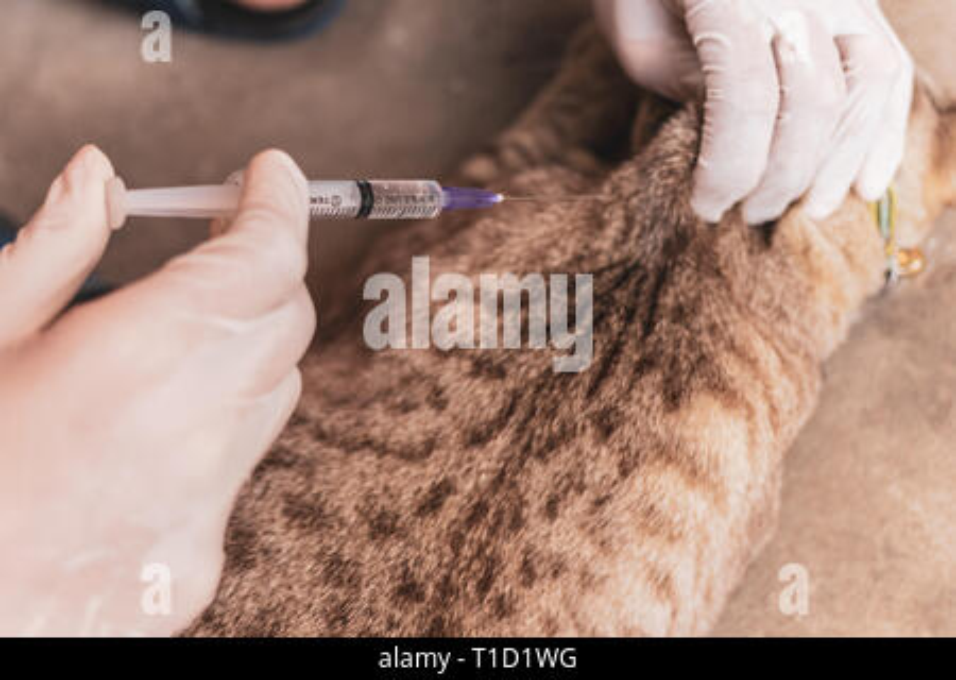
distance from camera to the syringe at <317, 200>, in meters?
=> About 0.323 m.
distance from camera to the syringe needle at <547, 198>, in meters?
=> About 0.363 m.
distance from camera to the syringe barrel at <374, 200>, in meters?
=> About 0.325 m.
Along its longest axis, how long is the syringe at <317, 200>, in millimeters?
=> About 95 mm.
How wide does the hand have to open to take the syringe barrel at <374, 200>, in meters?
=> About 0.009 m.
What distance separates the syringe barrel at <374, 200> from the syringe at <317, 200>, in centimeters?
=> About 1.4 cm.
